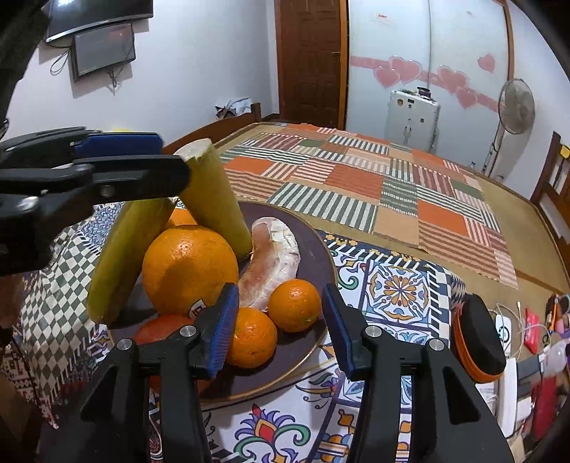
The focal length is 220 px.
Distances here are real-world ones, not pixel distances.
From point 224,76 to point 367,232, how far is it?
76.29 inches

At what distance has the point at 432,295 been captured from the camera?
0.16m

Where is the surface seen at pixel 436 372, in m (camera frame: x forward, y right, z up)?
(0.048, 0.052, -0.045)

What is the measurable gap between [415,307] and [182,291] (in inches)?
6.99

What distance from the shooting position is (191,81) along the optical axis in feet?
4.22

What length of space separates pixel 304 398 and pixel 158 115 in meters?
1.63

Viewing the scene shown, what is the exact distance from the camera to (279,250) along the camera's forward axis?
16.5cm

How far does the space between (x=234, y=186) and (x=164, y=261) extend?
1.920 feet

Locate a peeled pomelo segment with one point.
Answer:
(274, 256)

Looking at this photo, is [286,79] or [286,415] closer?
[286,415]

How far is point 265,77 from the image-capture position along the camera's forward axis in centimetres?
212.8

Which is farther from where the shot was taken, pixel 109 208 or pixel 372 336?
pixel 109 208

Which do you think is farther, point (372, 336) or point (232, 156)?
point (232, 156)

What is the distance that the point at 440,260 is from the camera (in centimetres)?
41.4

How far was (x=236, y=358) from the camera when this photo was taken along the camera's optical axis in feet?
0.35

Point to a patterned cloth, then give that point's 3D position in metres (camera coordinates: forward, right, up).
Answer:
[399, 285], at (0.173, 0.109, -0.044)

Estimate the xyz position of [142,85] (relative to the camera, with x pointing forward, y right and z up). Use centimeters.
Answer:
(94.9, -85.8, 95.5)

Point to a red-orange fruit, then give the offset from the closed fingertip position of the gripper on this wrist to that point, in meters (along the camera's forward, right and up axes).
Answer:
(160, 328), offset (-0.039, -0.059, -0.009)

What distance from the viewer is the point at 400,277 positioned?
0.589 feet

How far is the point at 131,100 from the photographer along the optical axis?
0.93m

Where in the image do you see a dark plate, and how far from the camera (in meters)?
(317,249), 0.179 meters
